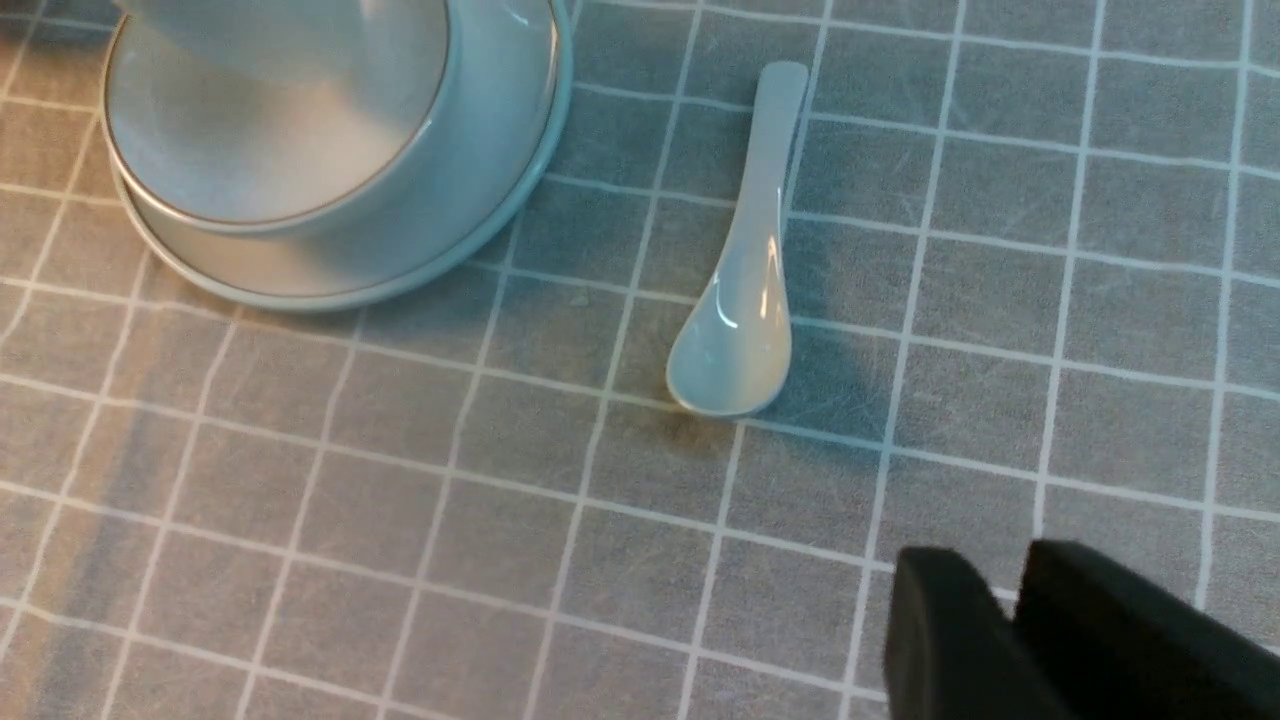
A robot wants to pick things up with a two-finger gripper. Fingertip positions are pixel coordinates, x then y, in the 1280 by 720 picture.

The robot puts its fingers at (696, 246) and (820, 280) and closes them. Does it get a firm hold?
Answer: Yes

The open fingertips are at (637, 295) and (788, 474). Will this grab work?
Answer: Yes

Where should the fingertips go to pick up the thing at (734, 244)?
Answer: [[667, 259], [842, 298]]

